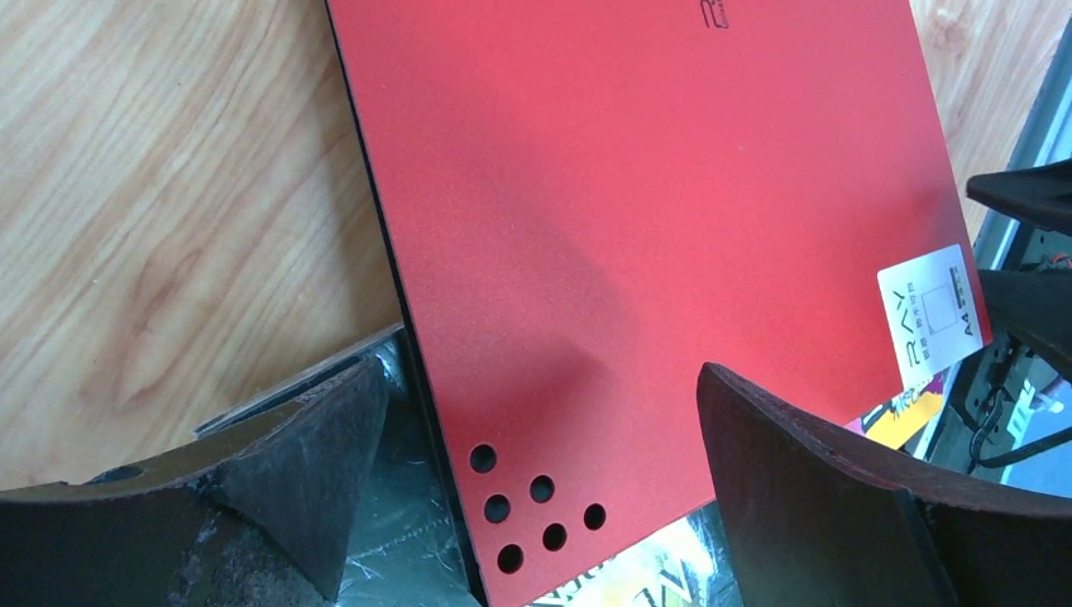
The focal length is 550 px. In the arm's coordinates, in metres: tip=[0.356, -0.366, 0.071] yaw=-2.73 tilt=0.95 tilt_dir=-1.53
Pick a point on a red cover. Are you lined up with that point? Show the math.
Red cover: at (660, 165)
Where the gripper would land, going straight down: (517, 365)
Gap right in the picture: about 0.059 m
Gap up in the picture: about 0.068 m
Picture right, in the arm's axes = (cos(yaw), sin(yaw)) = (cos(-2.73), sin(-2.73)) = (-0.916, -0.400)
Picture up, in the arm's axes = (-sin(yaw), cos(yaw)) = (0.400, -0.916)
Move = gap right * picture right + gap up * picture up = 0.059 * (-0.916, -0.400) + 0.068 * (0.400, -0.916) = (-0.027, -0.086) m
Target = tip + move = (0.356, -0.366) + (-0.027, -0.086) = (0.329, -0.452) m
Distance to move = sqrt((-0.027)^2 + (-0.086)^2) = 0.090 m
Lined up (within 0.02 m)? 0.090 >= 0.02, so no
